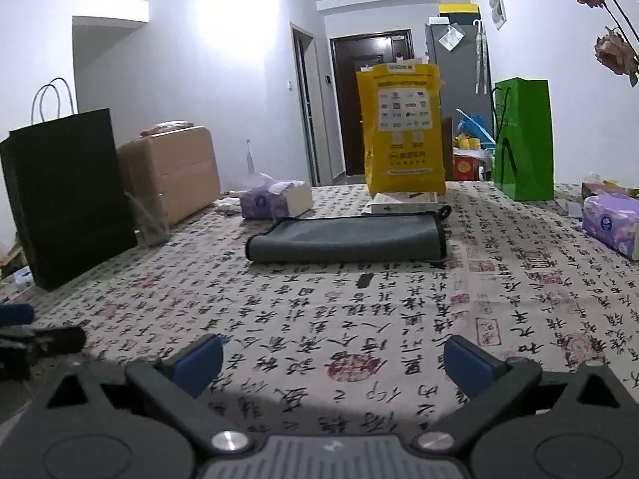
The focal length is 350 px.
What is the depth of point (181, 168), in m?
0.81
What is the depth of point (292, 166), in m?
3.46
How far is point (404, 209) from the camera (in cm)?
66.7
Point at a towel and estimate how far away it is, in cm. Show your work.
Location: (348, 239)
Edge pixels: (245, 248), (445, 232)
Span in pixels = √((445 − 245)² + (248 − 232)²) = 201 px
True span ≈ 28.9 cm
Depth = focal length × true span / span in pixels = 350 × 28.9 / 201 = 50.3 cm
